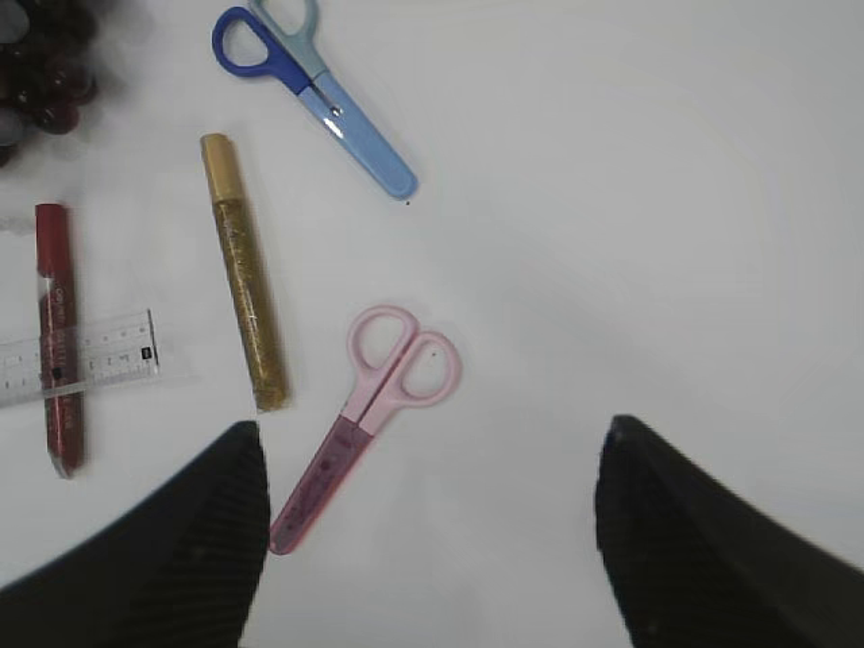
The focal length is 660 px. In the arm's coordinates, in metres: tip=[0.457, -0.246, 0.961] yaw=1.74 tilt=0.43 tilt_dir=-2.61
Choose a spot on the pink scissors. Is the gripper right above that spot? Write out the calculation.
Pink scissors: at (366, 412)
Spot straight below the gripper: (484, 344)
Offset right in the picture ≈ -0.053 m
Offset up in the picture ≈ -0.031 m
Picture right, in the arm's axes = (cos(yaw), sin(yaw)) = (cos(1.74), sin(1.74)) = (-0.168, 0.986)
Picture up, in the arm's axes = (-sin(yaw), cos(yaw)) = (-0.986, -0.168)
Move = offset right × picture right + offset up × picture up = -0.053 × (-0.168, 0.986) + (-0.031) × (-0.986, -0.168) = (0.039, -0.047) m
Target = tip + move = (0.457, -0.246) + (0.039, -0.047) = (0.496, -0.293) m
Distance to move = √(0.039² + (-0.047)²) = 0.061 m
Lined up (within 0.02 m)? 0.061 ≥ 0.02, so no
